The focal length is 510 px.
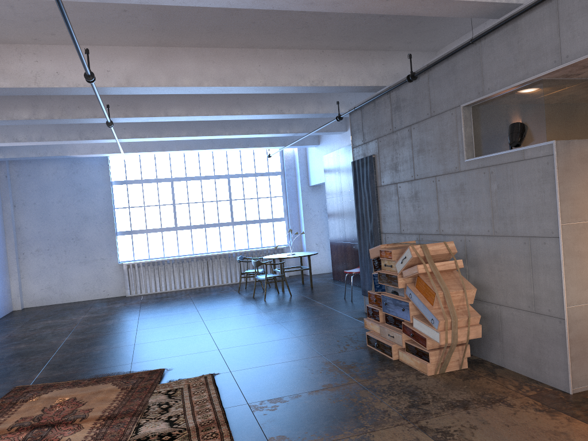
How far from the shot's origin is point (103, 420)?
4531 millimetres

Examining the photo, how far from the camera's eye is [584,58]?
3.86 meters

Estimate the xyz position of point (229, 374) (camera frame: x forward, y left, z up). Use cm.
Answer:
(568, 96, -159)

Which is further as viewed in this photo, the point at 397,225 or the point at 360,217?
the point at 360,217

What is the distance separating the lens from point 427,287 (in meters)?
5.09

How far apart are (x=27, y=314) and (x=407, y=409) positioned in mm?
10117

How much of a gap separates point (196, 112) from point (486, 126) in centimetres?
493

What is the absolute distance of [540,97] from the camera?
14.7 feet

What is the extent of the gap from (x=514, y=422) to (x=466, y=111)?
10.3ft

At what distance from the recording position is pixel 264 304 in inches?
399

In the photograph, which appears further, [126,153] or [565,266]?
[126,153]

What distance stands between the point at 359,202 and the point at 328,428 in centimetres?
468

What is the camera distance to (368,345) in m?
6.35

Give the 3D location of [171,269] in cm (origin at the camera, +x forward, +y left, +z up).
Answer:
(1336, 377, -100)

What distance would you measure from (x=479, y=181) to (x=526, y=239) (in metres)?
0.86

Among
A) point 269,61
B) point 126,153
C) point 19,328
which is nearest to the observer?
point 269,61

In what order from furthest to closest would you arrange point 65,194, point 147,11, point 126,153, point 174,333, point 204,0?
point 65,194 > point 126,153 > point 174,333 > point 147,11 > point 204,0

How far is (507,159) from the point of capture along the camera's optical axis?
480 centimetres

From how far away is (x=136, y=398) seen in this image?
199 inches

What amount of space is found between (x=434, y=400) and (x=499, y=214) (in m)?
1.89

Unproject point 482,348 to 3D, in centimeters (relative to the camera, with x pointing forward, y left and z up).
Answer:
(545, -179, -126)

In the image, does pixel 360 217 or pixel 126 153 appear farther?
pixel 126 153

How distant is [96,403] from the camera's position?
4995 millimetres
